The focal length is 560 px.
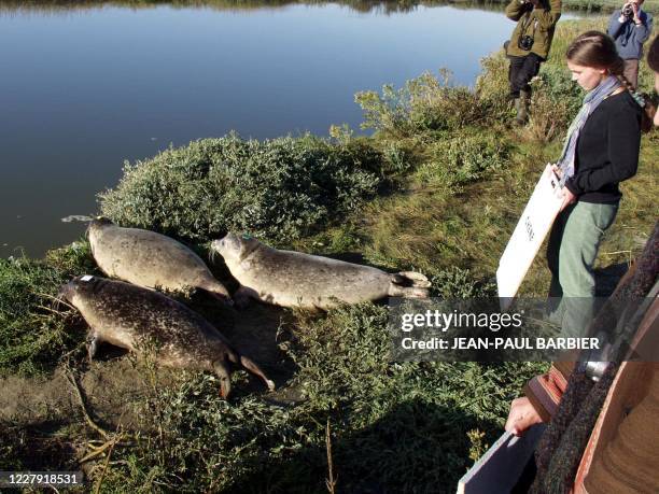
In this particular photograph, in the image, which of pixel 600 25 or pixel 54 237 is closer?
pixel 54 237

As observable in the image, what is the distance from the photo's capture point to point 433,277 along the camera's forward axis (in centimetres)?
506

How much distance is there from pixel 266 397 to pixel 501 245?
327cm

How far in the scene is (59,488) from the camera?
3.19 m

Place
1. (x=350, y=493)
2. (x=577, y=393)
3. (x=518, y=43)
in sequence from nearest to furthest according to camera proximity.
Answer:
(x=577, y=393), (x=350, y=493), (x=518, y=43)

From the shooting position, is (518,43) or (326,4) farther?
(326,4)

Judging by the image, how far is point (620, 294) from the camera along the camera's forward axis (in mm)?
1772

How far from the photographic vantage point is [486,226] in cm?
637

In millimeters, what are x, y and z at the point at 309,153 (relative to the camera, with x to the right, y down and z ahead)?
(-259, -1217, 7312)

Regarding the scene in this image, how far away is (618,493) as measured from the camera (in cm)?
142

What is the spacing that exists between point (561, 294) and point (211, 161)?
13.7 ft

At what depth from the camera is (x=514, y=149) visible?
8430 mm

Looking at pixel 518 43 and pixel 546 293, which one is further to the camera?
pixel 518 43

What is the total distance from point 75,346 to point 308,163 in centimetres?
385

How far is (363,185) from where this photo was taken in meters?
7.03

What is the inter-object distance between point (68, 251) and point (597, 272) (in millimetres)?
5182

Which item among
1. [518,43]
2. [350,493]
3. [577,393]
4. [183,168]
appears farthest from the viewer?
[518,43]

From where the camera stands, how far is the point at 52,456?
134 inches

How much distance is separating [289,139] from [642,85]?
8.34 meters

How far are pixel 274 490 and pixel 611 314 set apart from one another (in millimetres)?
2129

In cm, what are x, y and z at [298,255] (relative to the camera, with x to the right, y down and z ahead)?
(-28, 8, 510)

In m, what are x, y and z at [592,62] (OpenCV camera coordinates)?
(1.72, -1.20, 3.67)

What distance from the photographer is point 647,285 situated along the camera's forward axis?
1626 millimetres
